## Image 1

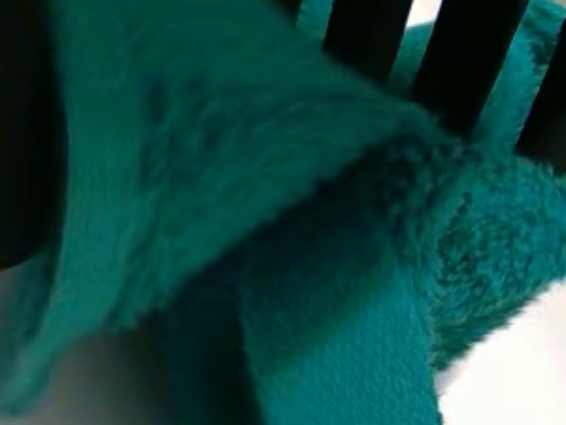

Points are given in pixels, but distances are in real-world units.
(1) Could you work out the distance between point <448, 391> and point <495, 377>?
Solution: 3.4 cm.
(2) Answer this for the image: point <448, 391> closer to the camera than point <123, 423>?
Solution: No.
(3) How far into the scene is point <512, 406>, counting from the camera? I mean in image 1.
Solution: 23.1 cm.
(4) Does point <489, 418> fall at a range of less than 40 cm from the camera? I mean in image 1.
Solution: Yes.
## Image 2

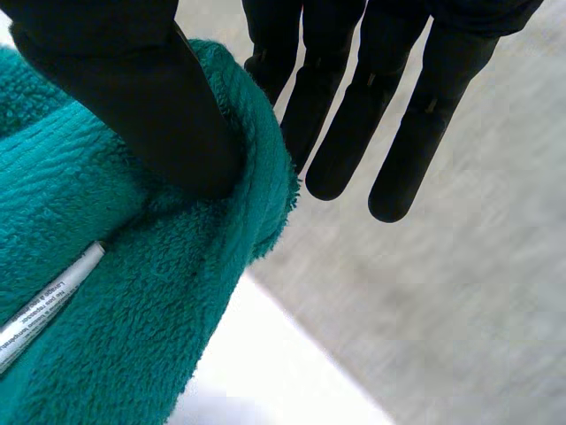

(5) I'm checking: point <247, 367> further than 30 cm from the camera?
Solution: Yes.
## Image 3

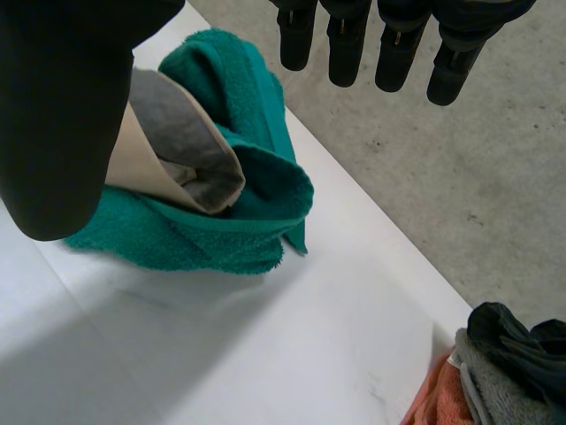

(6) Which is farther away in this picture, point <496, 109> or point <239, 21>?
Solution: Point <239, 21>.
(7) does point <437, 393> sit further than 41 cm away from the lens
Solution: No.
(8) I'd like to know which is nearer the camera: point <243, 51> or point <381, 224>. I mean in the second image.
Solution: Point <381, 224>.
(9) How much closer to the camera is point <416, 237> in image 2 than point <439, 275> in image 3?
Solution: 9.5 cm.
